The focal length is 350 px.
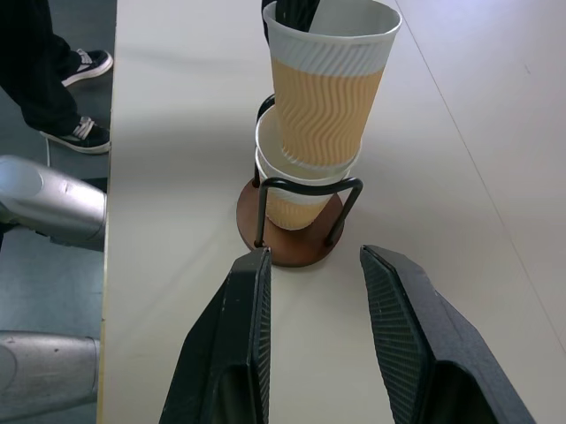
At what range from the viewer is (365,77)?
171 millimetres

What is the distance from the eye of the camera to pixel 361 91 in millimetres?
178

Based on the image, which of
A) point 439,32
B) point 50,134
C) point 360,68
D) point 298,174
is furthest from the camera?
point 50,134

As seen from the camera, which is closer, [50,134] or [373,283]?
[373,283]

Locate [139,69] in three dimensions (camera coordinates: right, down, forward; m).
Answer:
(-0.156, -0.160, 0.385)

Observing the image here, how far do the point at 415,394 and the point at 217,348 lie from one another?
1.48 inches

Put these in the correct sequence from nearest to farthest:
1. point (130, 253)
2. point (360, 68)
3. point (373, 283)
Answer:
point (373, 283) → point (360, 68) → point (130, 253)

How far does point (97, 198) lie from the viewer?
485 mm

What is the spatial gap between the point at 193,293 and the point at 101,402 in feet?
0.327

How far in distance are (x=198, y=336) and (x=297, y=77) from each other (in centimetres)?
14.2

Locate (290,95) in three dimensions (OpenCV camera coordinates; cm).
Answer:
(0.6, -6.2, 18.6)

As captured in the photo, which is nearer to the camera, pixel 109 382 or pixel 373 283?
pixel 373 283

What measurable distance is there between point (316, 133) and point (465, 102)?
32.3 centimetres

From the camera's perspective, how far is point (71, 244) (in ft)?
1.577

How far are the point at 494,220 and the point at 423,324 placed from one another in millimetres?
357

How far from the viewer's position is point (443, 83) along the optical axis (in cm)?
43.8

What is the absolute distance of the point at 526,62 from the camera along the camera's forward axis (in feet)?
1.576

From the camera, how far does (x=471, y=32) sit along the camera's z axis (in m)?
0.494

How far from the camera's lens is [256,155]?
24.2cm

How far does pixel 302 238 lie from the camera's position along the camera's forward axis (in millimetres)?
306

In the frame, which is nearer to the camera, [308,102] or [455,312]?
[455,312]

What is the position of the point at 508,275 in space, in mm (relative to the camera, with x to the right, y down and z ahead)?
(224, 62, 338)

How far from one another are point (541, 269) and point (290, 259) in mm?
258
